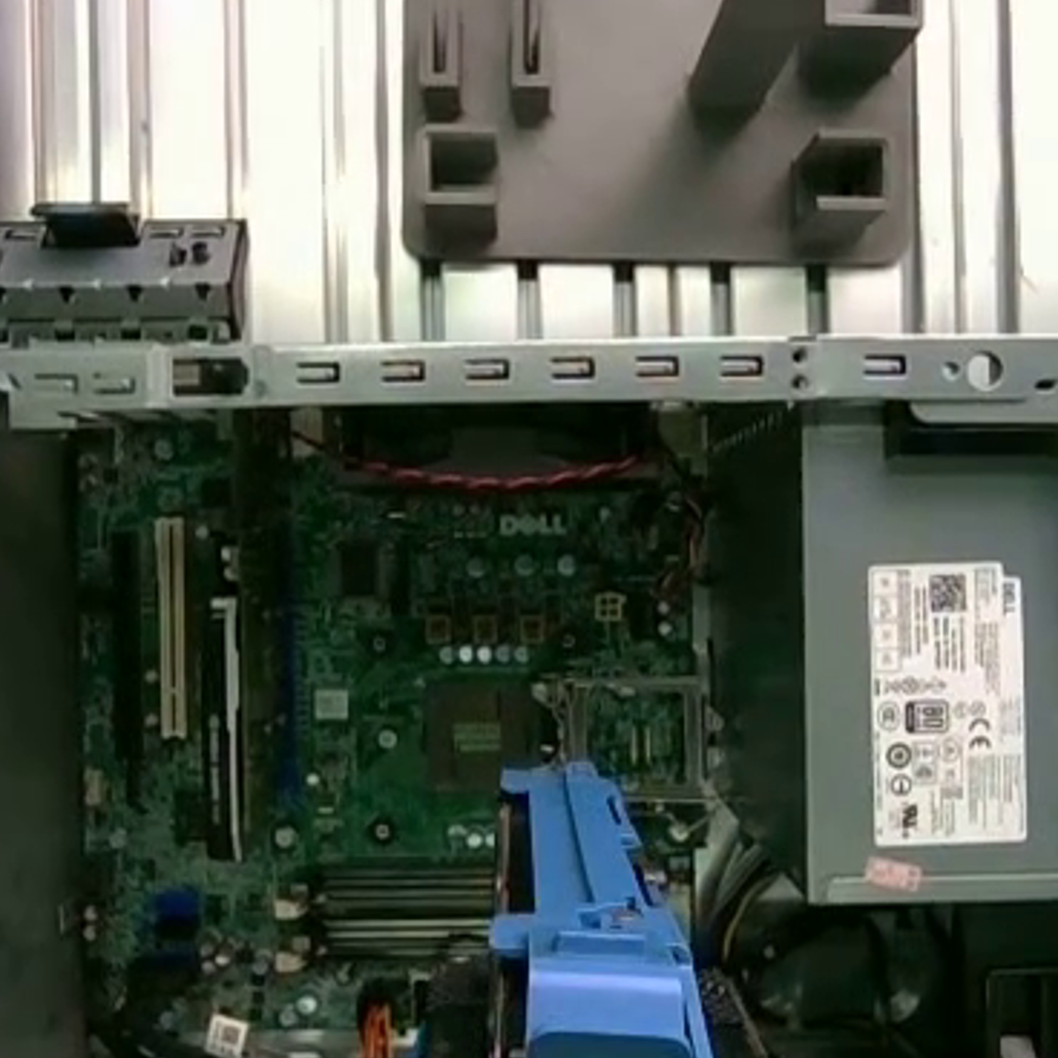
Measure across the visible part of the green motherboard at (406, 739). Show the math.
Real size ≈ 24.4 cm
Opposite edges: (84, 745), (705, 735)
Size in the image = √((705 − 84)² + (745 − 735)²) = 621 px
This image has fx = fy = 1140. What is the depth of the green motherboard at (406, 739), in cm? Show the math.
Distance from the camera = focal length × real size / size in the image = 1140 × 24.4 / 621 = 44.8 cm
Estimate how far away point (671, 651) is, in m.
0.451
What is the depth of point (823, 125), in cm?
46.0
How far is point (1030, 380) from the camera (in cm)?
29.7
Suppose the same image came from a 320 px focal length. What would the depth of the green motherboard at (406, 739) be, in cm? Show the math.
Distance from the camera = focal length × real size / size in the image = 320 × 24.4 / 621 = 12.6 cm
